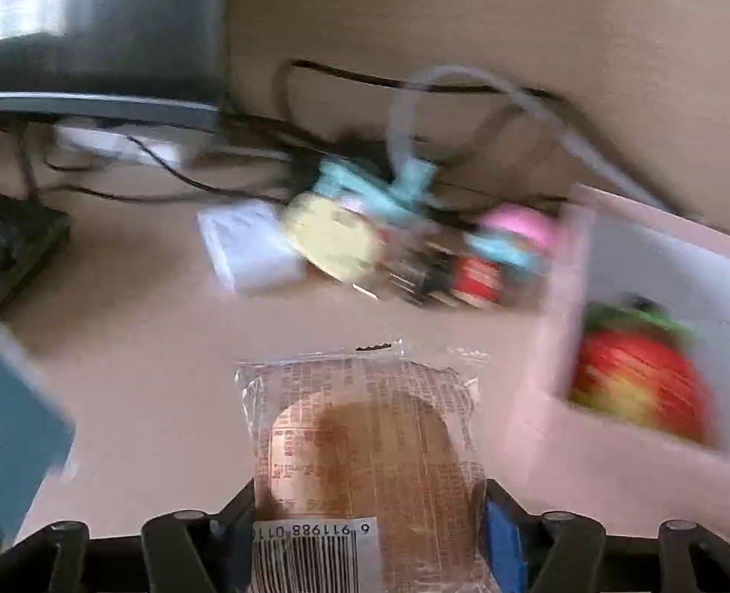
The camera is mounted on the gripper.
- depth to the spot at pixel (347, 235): 35.1 cm
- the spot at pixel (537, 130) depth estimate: 39.8 cm
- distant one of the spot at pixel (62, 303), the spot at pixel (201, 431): the spot at pixel (62, 303)
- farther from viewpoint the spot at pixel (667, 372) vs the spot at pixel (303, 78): the spot at pixel (303, 78)
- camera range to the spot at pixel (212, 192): 43.3 cm
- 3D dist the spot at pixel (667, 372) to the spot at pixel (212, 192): 35.5 cm
